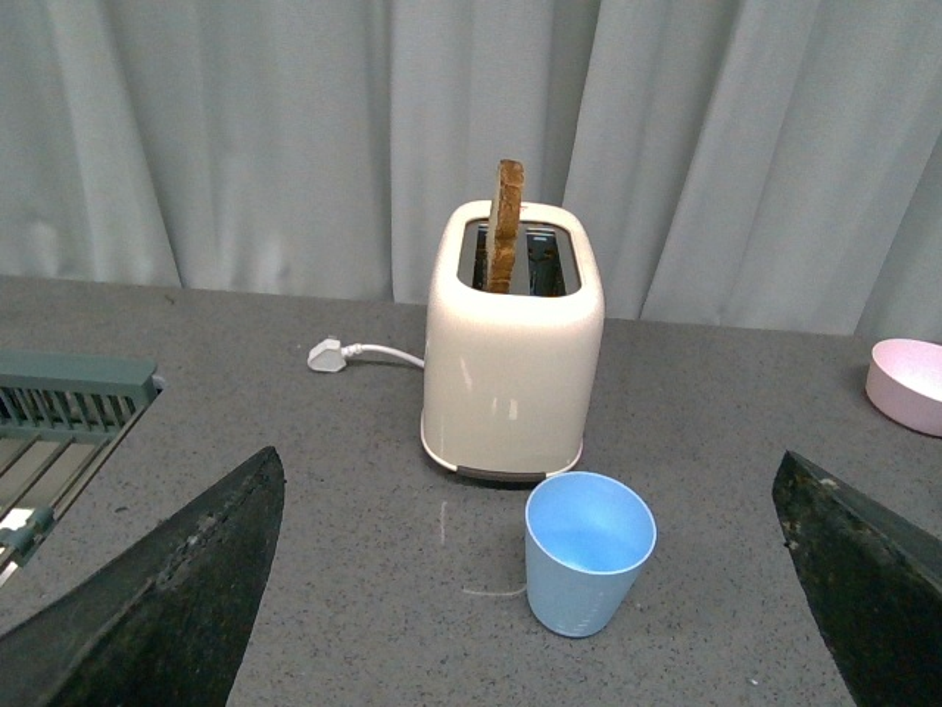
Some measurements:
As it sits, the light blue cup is 0.084m tall.
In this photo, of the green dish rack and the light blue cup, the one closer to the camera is the light blue cup.
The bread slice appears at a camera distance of 0.393m.
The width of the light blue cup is 0.072m.
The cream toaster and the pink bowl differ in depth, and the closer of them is the cream toaster.
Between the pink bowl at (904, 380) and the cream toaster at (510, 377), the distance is 0.494m.
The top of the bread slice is 0.243m above the table.
